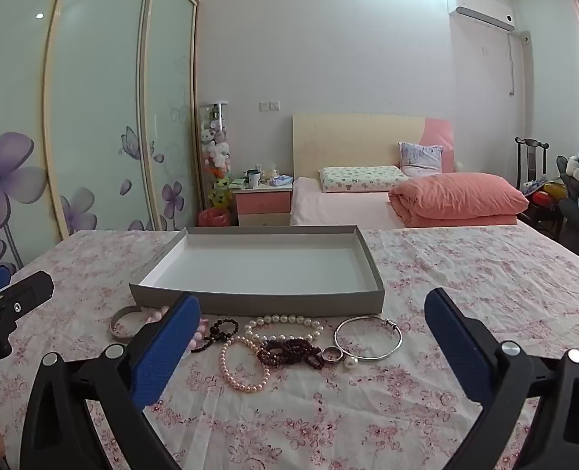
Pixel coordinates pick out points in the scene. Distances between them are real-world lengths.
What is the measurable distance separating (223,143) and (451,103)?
217.2 centimetres

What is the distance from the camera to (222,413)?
0.634 ft

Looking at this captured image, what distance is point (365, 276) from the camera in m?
0.381

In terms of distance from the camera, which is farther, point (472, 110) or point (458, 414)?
point (472, 110)

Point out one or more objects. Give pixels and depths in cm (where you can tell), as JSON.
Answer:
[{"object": "empty grey tray", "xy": [261, 301], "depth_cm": 30.3}, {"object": "small ring", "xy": [332, 353]}, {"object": "thin silver bangle", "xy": [368, 338]}, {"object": "pale pearl strand", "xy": [243, 362]}, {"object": "tabletop", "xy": [467, 281], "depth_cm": 33.8}]

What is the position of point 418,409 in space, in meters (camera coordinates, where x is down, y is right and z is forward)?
(0.153, 0.105, 0.177)

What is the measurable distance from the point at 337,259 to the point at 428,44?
8.523ft

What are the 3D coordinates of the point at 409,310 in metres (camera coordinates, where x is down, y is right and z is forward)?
(0.096, 0.146, 0.303)

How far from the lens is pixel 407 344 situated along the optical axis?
0.830 feet

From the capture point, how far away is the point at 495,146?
2.152 metres

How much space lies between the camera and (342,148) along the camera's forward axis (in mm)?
2213

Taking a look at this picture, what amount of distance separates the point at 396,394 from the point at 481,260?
0.321 m

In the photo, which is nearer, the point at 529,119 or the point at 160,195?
the point at 160,195

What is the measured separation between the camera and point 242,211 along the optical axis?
218.2 centimetres

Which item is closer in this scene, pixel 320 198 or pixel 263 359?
pixel 263 359

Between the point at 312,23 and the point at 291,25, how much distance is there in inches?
7.50

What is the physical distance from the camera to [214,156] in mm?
2162

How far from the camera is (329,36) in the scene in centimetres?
190.1
